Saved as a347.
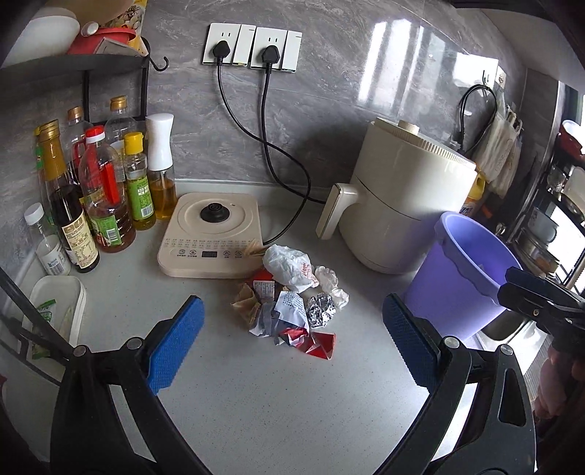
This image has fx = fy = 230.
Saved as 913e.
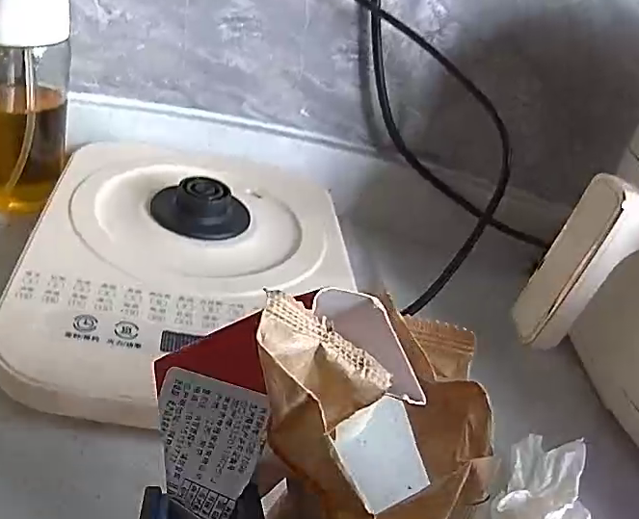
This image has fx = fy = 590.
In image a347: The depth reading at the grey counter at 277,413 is 19.1cm.
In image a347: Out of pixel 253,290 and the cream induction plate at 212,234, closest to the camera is pixel 253,290.
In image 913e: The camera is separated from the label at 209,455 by 10.5cm.
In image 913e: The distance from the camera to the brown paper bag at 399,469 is 11.2cm.
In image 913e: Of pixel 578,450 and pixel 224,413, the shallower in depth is pixel 224,413.
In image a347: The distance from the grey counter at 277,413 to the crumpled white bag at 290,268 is 17.7cm.
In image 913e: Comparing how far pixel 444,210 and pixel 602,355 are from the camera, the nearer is pixel 602,355.
